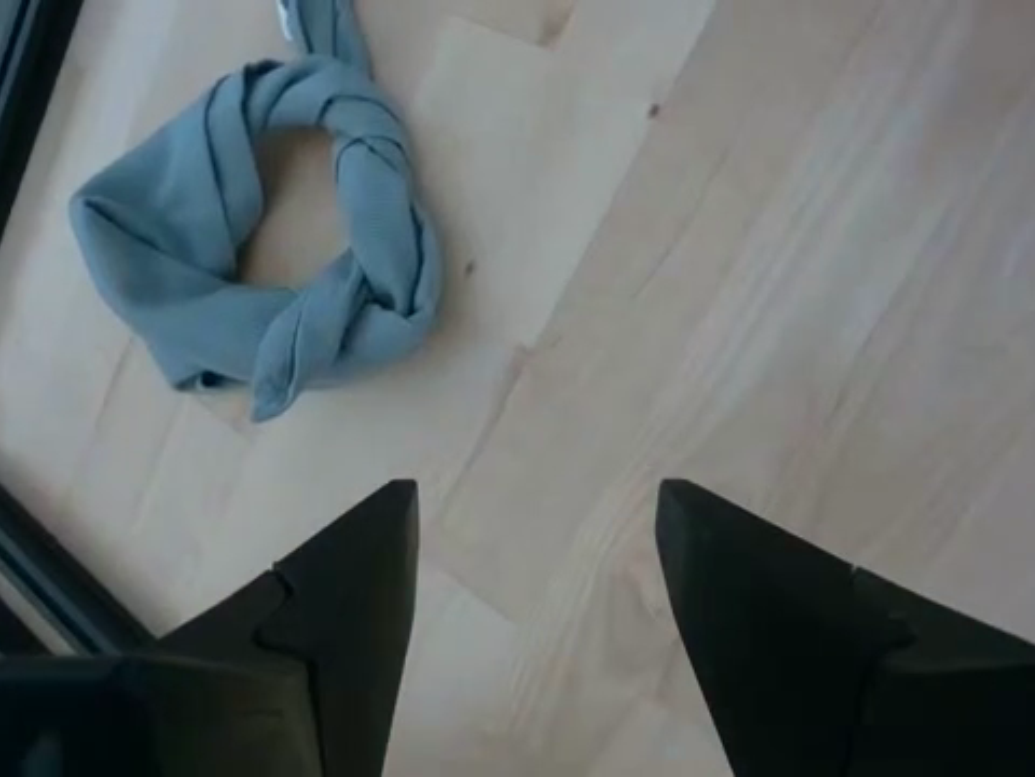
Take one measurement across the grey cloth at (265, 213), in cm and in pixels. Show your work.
Physical size ≈ 12.8 cm
Endpoints: (100, 291), (405, 149)
Size in the image = √((405 - 100)² + (291 - 149)²) = 336 px
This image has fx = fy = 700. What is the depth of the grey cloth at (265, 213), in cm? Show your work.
Depth = focal length · physical size / size in the image = 700 · 12.8 / 336 = 26.7 cm
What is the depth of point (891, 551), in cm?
20.9
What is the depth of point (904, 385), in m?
0.208
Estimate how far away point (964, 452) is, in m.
0.201
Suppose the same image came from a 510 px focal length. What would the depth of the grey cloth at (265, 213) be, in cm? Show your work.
Depth = focal length · physical size / size in the image = 510 · 12.8 / 336 = 19.4 cm
